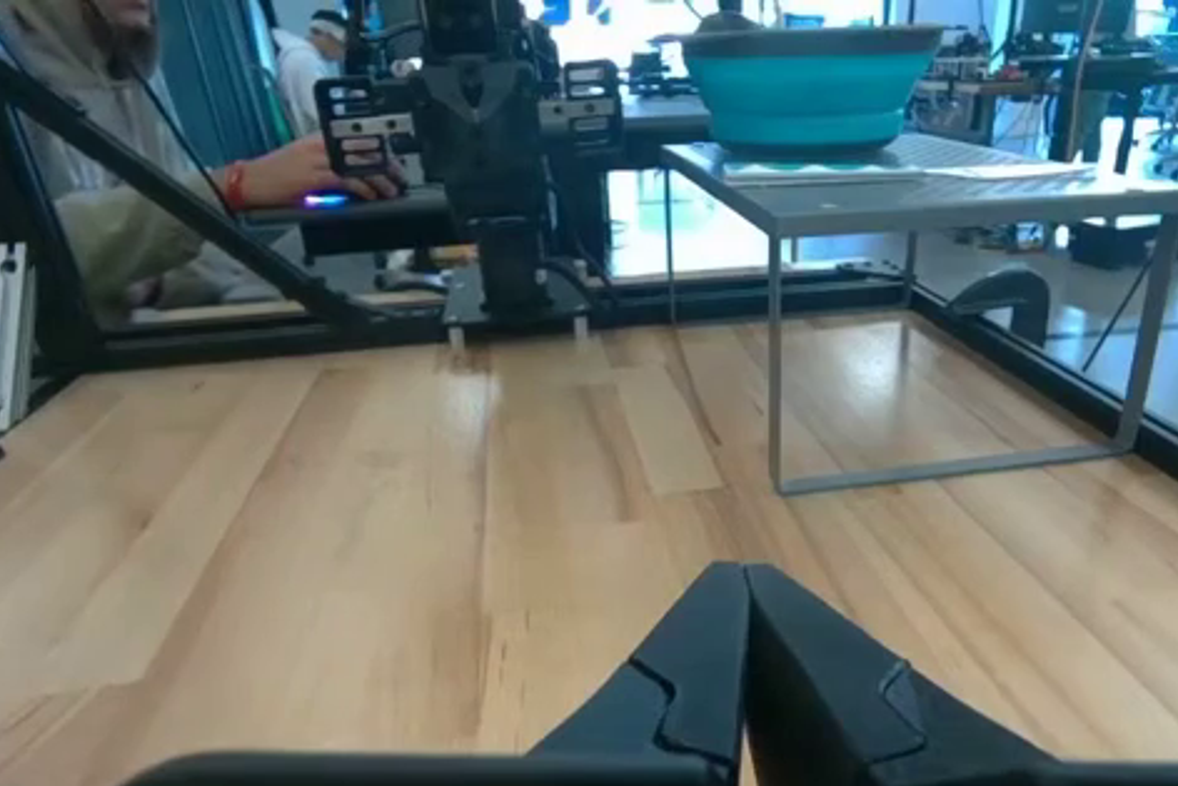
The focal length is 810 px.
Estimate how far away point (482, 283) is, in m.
0.70
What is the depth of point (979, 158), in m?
0.53
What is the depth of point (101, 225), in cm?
65.9
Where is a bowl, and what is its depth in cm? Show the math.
Location: (802, 88)
Edge pixels: (701, 97), (911, 90)
Apparent size = √((911 − 701)² + (97 − 90)²) = 210 px
Physical size ≈ 13.8 cm
Depth = focal length × physical size / apparent size = 810 × 13.8 / 210 = 53.2 cm
